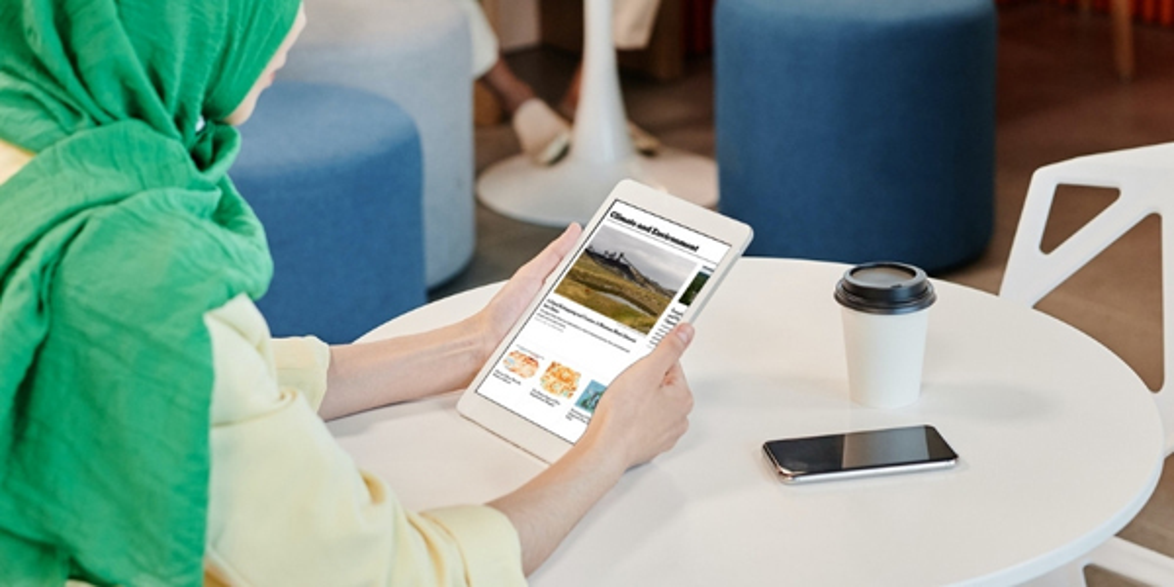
Checking: how far is the white paper cup from my camera right now (metres)?
Answer:
roughly 1.82 m
Checking: how far is pixel [173, 202] from my camera right now (metres)?
Answer:
roughly 1.51 m
Checking: how far is the black smartphone from my camera right now (metres)?
Answer:
roughly 1.76 m
Checking: how far is the black plastic lid from my camera right now (metres)?
Answer:
roughly 1.81 m
Checking: how far is the blue upholstered stool at [335, 208] from my camera right now (metres)?
Answer:
roughly 2.86 m
Checking: how far is pixel [153, 163] from my camera right now (metres)?
Answer:
roughly 1.52 m
